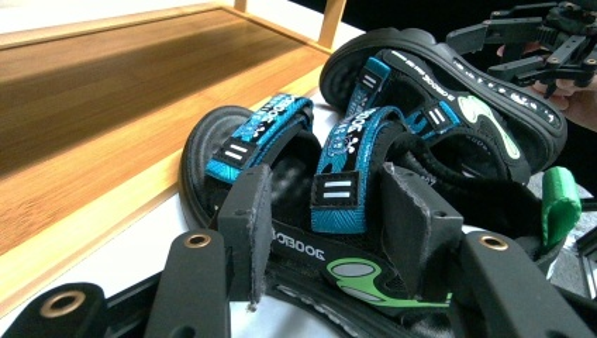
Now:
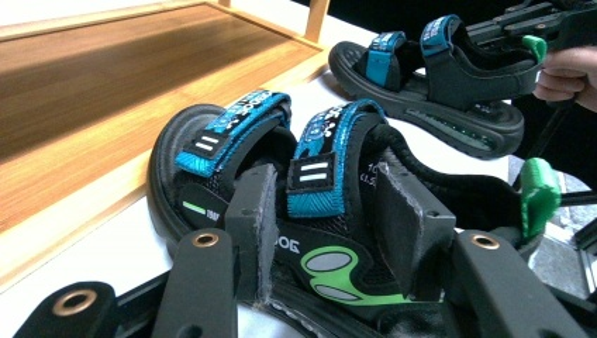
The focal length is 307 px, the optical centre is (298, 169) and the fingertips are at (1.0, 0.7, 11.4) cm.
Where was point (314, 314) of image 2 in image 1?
[342, 309]
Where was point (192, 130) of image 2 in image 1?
[218, 132]
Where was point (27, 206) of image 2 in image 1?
[72, 200]
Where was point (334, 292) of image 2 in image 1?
[360, 294]
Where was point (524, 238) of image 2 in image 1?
[544, 247]
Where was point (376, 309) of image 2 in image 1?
[400, 309]
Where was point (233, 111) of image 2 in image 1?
[258, 118]
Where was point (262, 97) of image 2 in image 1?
[286, 103]
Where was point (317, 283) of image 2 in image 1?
[344, 285]
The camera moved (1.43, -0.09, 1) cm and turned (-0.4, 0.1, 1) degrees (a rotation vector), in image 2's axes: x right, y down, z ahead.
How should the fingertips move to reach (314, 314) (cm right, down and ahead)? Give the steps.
Same point in image 1: (342, 309)
Lens distortion: small
With the camera's turn undone = (342, 309) rotated by (0.4, -0.1, -1) degrees = (344, 306)
Parallax in x = 344 - 314 = 30 px
Pixels from centre = 344 - 298 = 46 px
Depth = (focal length * move right - pixels from centre * move ahead) / parallax = (307 * 1.43 - 46 * 1) / 30 = (439.01 - 46) / 30 = 393.01 / 30 = 13.1 cm
Right of the camera = (x - centre x) * depth / focal length = (314 - 298) * 13.1 / 307 = 0.7 cm
Down from the camera = (y - centre y) * depth / focal length = (314 - 169) * 13.1 / 307 = 6.2 cm
From the fingertips = (right, down, depth) - fingertips = (0.7, 6.2, 13.1) - (1.0, 0.7, 11.4) = (-0.3, 5.5, 1.7) cm
Between the fingers? no
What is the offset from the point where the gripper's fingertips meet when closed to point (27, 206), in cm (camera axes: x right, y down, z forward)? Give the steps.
Same point in image 1: (72, 200)
Lens distortion: small
With the camera's turn undone = (72, 200) rotated by (0.4, -0.1, -1) degrees = (72, 202)
Parallax in x = 72 - 27 = 45 px
Pixels from centre = 72 - 298 = -226 px
Depth = (focal length * move right - pixels from centre * move ahead) / parallax = (307 * 1.43 - (-226) * 1) / 45 = (439.01 - (-226)) / 45 = 665.01 / 45 = 14.8 cm
Right of the camera = (x - centre x) * depth / focal length = (27 - 298) * 14.8 / 307 = -13.1 cm
Down from the camera = (y - centre y) * depth / focal length = (206 - 169) * 14.8 / 307 = 1.8 cm
From the fingertips = (right, down, depth) - fingertips = (-13.1, 1.8, 14.8) - (1.0, 0.7, 11.4) = (-14.1, 1.1, 3.4) cm
Between the fingers? no
